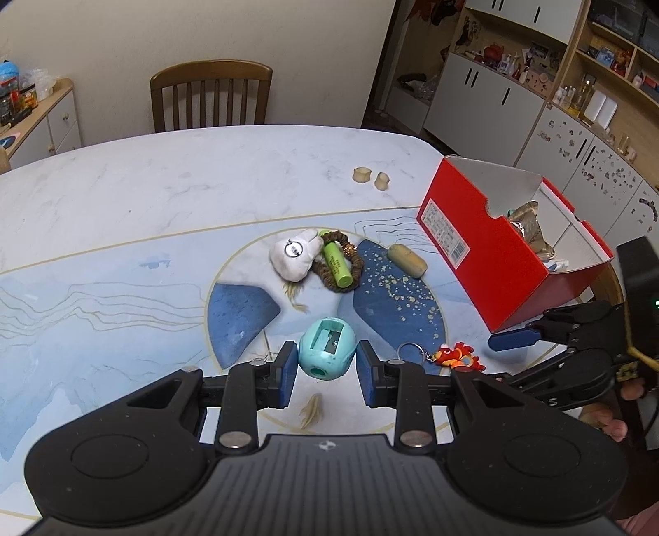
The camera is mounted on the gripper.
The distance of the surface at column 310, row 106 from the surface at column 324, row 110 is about 7.4 cm.
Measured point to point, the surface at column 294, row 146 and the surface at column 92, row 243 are 37.9 cm apart.
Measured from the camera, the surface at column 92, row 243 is 29.7 cm away.
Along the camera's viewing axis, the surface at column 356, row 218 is 41.7 cm out.
